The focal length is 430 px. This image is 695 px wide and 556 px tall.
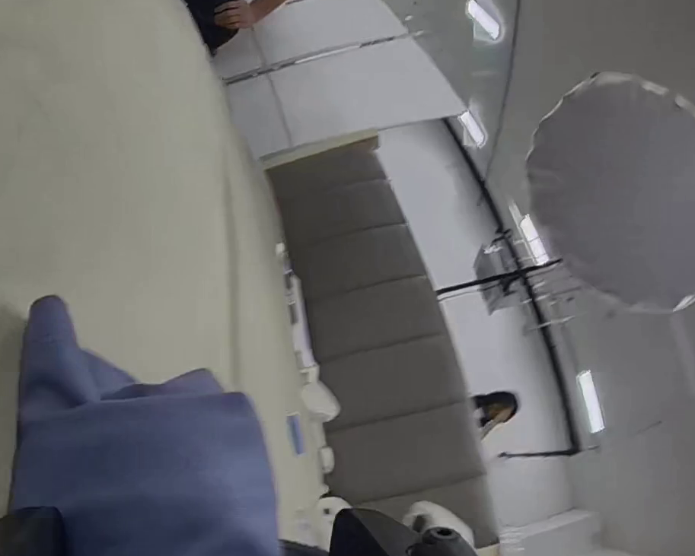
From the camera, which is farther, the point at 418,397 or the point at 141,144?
the point at 418,397

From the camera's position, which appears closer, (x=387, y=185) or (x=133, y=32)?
(x=133, y=32)

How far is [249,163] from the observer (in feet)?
3.054

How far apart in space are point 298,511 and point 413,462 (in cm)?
45.1

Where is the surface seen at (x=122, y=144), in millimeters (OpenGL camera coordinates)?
(-137, 91, -244)

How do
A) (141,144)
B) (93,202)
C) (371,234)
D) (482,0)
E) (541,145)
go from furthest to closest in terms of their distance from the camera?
(482,0), (541,145), (371,234), (141,144), (93,202)

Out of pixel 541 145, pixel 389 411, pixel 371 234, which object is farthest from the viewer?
pixel 541 145

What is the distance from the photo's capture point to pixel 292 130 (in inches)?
115.56

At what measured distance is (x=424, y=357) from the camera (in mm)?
988

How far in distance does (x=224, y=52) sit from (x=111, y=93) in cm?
386.8

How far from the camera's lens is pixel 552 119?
1488 millimetres

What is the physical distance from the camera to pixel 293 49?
133.72 inches

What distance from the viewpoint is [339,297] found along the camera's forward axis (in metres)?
1.066

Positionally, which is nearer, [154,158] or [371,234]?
[154,158]

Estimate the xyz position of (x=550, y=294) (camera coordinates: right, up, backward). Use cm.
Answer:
(331.2, -18.7, -668.4)

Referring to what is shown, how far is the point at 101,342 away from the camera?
15.9 centimetres

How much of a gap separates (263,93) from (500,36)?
5.991 meters

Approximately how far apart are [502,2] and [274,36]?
512.9 centimetres

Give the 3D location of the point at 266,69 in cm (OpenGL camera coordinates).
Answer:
(-55.9, 172.2, -329.4)

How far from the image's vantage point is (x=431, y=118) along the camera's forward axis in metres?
2.856

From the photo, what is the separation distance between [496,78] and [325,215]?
8084 millimetres

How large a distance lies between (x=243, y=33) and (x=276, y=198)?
10.562ft

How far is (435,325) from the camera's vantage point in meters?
1.024
